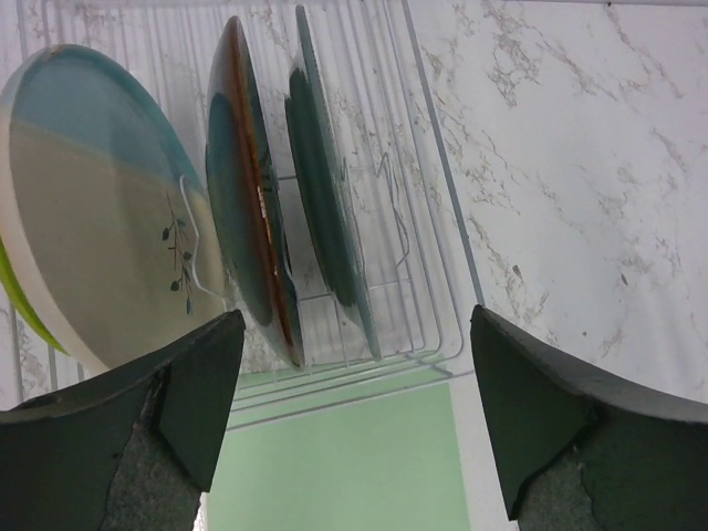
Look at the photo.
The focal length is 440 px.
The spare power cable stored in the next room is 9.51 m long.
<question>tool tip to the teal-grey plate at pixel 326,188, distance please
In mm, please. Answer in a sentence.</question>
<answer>The gap from the gripper tips to the teal-grey plate at pixel 326,188 is around 69 mm.</answer>
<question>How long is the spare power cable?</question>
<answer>9.51 m</answer>
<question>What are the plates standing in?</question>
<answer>They are standing in a white wire dish rack.</answer>
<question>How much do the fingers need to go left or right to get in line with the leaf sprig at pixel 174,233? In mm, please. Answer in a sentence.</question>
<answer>Taken left-right from the claw, the leaf sprig at pixel 174,233 is located 134 mm to the left.</answer>
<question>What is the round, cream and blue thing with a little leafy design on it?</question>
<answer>It is a plate.</answer>
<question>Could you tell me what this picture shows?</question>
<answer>Several plates stand upright in a white wire dish rack on a white marble-patterned surface, with two dark gripper fingers reaching in from the bottom corners.</answer>
